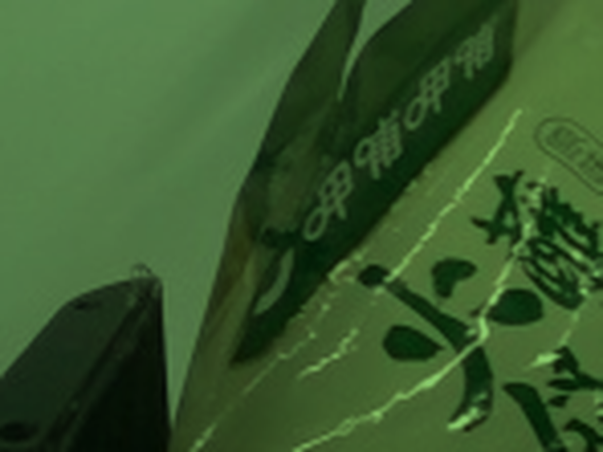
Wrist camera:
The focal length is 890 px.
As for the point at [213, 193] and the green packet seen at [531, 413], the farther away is the point at [213, 193].
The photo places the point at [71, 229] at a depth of fourteen centimetres.
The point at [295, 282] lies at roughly thirteen centimetres from the camera.
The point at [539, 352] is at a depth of thirteen centimetres.
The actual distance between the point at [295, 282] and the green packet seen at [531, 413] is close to four centimetres.
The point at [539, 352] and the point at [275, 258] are four centimetres apart.
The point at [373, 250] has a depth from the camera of fourteen centimetres.
